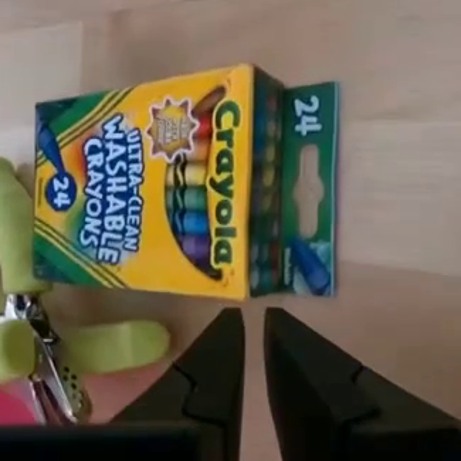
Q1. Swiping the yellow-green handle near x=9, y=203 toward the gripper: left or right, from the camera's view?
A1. Right.

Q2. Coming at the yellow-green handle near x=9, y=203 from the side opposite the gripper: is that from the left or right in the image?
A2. Left.

